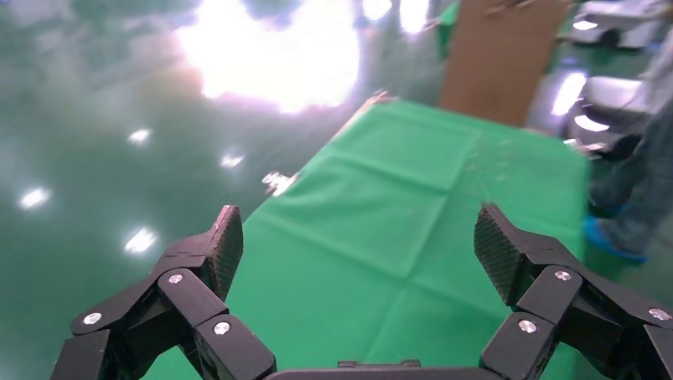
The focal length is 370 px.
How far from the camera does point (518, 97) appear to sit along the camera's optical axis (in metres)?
1.532

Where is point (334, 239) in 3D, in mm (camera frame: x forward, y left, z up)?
(666, 3, -91)

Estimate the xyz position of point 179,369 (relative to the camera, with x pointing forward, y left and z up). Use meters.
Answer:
(0.483, 0.211, -0.243)

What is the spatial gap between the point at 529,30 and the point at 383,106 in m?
0.766

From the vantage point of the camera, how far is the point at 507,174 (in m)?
0.842

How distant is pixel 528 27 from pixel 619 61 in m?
2.435

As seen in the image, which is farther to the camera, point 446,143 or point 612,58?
point 612,58

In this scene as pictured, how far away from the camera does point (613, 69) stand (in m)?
2.939

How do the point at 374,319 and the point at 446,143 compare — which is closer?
the point at 374,319

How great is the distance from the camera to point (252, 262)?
617 mm

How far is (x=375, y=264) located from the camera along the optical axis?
629mm

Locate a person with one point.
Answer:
(649, 159)

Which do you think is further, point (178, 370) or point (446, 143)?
point (446, 143)

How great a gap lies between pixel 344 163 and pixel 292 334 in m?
0.420

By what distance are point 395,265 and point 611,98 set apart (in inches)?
74.31

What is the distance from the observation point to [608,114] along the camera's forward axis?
6.017 feet

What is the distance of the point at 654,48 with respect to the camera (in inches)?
127.84

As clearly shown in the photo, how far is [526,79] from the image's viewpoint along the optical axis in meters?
1.477
